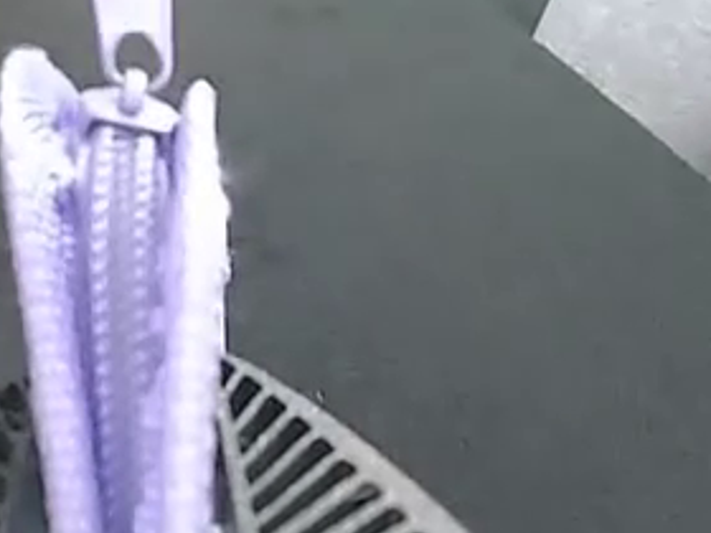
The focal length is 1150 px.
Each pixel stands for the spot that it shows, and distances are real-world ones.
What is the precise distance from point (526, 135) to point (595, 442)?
15.6cm

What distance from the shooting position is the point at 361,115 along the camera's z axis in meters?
0.471

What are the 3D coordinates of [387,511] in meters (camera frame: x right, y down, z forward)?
(0.003, 0.023, 0.110)

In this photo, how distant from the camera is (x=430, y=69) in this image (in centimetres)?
51.1

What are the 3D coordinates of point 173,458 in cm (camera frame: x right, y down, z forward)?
(-1.9, 2.0, 12.1)

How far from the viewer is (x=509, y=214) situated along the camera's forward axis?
45.9cm

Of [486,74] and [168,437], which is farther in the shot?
[486,74]

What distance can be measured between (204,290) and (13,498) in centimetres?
3.3

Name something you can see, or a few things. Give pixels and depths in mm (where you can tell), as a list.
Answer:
- zip slider [130, 107]
- pouch [130, 265]: 135 mm

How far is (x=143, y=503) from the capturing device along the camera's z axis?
0.401ft

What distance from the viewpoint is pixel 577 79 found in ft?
1.783

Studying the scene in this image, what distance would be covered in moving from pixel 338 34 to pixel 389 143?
70 mm

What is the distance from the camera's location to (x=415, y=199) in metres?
0.447

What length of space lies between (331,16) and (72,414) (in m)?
0.414

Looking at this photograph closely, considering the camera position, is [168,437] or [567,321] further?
[567,321]

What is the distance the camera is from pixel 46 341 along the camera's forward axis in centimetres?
12.4

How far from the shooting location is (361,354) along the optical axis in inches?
15.04

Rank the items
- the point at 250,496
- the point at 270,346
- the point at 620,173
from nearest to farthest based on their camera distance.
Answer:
the point at 250,496
the point at 270,346
the point at 620,173
